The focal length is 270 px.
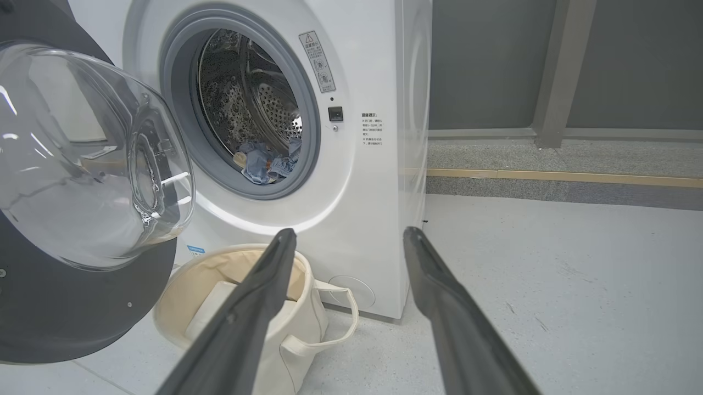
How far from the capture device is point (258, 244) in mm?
612

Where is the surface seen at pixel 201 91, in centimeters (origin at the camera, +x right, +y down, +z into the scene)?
(-32.3, -23.2, 58.5)

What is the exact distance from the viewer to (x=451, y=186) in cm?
108.5

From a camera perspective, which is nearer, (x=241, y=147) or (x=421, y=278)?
(x=421, y=278)

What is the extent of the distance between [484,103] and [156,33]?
3.967 ft

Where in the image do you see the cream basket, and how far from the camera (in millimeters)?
(297, 340), 419 millimeters

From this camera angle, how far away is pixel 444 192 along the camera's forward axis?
1107 mm

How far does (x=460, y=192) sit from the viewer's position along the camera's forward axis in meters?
1.083

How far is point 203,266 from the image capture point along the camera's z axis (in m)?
0.609

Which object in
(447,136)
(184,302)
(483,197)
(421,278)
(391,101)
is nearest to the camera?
(421,278)

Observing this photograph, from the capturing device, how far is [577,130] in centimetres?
111.3

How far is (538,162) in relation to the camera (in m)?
1.011

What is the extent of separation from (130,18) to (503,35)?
1211 millimetres

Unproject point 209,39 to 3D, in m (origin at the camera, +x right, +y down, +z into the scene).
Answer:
(-0.267, -0.302, 0.507)

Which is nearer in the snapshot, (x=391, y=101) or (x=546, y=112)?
(x=391, y=101)

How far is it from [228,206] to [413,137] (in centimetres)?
44.4

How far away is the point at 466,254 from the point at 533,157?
555 mm

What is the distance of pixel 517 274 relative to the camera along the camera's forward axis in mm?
714
